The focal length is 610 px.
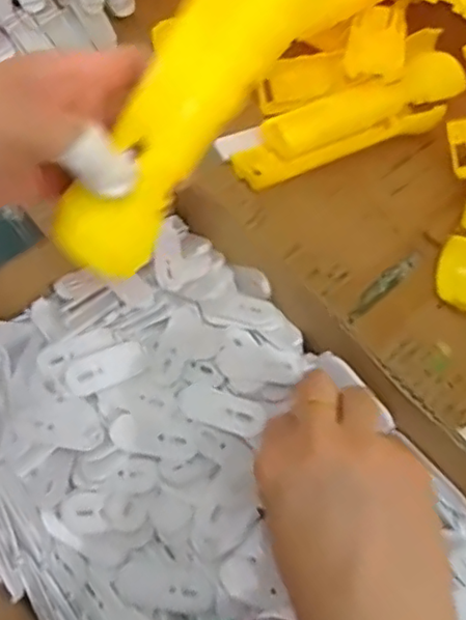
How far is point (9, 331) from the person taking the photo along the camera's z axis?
36.9 centimetres

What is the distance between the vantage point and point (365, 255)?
1.501 ft

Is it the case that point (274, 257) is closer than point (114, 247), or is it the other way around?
point (114, 247)

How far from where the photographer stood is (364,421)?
0.29 meters

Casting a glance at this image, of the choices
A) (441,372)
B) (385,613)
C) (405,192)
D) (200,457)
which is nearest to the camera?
(385,613)

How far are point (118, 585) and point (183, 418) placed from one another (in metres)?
0.09

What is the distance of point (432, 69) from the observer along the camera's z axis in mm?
479

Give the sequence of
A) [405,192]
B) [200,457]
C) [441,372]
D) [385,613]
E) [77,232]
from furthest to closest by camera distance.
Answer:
[405,192] → [441,372] → [200,457] → [77,232] → [385,613]

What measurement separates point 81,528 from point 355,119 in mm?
334

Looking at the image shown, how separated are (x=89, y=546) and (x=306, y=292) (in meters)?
0.21

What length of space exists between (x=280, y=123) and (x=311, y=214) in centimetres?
7.2

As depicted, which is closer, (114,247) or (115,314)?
(114,247)

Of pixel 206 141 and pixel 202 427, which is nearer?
pixel 206 141

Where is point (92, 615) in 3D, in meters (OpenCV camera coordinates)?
(-0.072, 0.152, 0.331)

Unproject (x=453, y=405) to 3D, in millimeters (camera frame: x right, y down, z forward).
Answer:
(137, 57, 420)

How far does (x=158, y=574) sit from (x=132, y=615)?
0.87 inches

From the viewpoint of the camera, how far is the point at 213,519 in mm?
350

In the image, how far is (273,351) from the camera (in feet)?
1.21

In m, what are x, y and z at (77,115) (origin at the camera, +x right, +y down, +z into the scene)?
(-0.065, -0.081, 0.242)

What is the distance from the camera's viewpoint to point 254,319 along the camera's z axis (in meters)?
0.38

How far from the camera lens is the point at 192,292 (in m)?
0.38

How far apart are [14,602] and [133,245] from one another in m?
0.20

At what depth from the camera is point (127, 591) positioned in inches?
13.16
